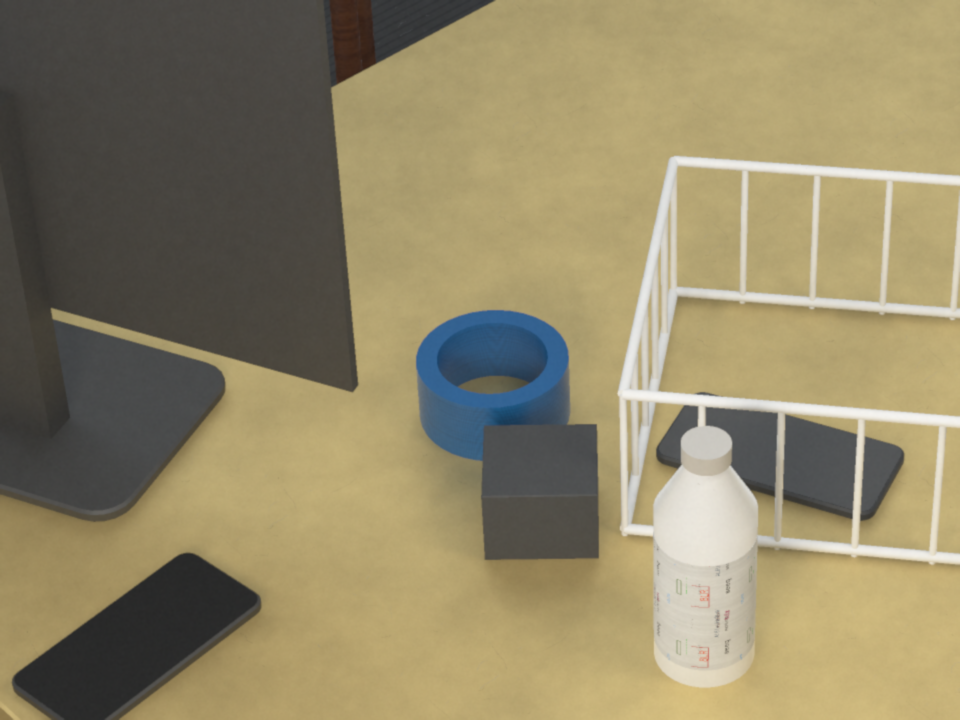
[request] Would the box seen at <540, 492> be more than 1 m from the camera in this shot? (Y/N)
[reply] Y
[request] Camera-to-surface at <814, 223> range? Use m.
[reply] about 2.00 m
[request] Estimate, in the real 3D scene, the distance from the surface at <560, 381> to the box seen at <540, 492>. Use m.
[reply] about 0.12 m
